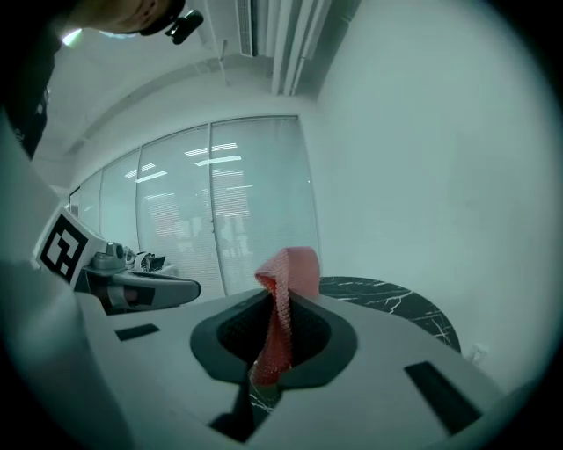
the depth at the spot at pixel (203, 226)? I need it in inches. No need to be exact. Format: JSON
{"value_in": 51}
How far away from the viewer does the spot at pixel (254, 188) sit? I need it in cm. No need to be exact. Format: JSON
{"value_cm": 137}
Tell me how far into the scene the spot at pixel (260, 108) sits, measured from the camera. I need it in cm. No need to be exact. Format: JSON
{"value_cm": 136}
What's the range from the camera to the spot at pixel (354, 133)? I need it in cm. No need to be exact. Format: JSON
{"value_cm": 88}
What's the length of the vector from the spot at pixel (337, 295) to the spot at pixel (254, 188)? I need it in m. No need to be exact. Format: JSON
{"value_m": 1.22}
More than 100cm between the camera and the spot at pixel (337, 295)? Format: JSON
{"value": false}
